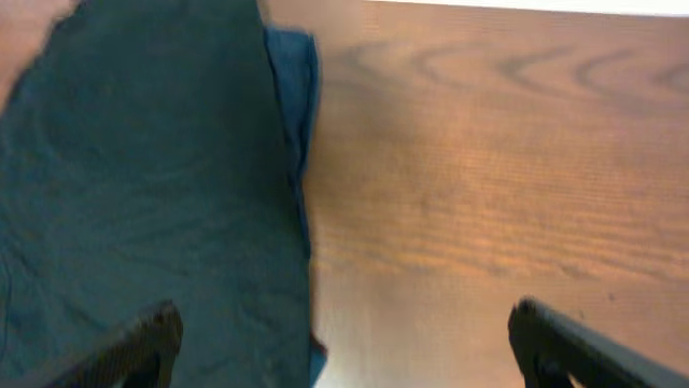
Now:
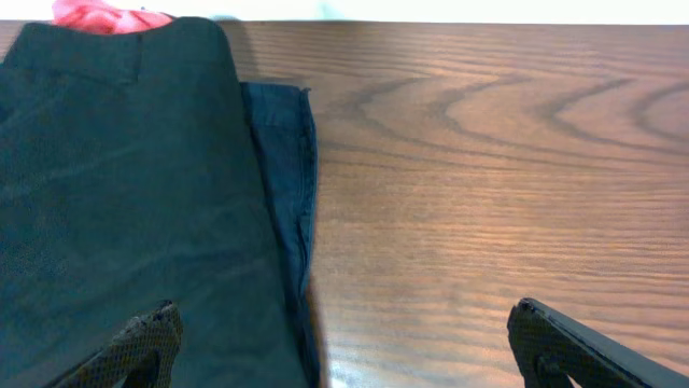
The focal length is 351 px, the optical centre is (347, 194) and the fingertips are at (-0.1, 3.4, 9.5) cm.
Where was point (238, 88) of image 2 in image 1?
[261, 31]
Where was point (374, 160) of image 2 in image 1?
[365, 95]
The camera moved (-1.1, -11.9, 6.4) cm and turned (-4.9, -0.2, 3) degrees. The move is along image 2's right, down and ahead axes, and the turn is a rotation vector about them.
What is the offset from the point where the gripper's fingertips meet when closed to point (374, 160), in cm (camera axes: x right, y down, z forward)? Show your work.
In image 1: (365, 95)
Lens distortion: small
Without the rotation = (365, 95) rotated by (4.9, 0.2, -3) degrees = (361, 61)
Disparity in y = 61 - 160 = -99 px
Pixels from centre = 61 - 194 = -133 px
Depth = (focal length × move down - pixels from centre × move ahead) / disparity = (351 × (-11.9) - (-133) × 6.4) / (-99) = (-4176.9 - (-851.2)) / (-99) = -3325.7 / (-99) = 33.6 cm
Right of the camera = (x - centre x) × depth / focal length = (374 - 347) × 33.6 / 351 = 2.6 cm
Down from the camera = (y - centre y) × depth / focal length = (160 - 194) × 33.6 / 351 = -3.3 cm
From the fingertips = (right, down, depth) - fingertips = (2.6, -3.3, 33.6) - (-0.1, 3.4, 9.5) = (2.7, -6.7, 24.1) cm
Between the fingers? no
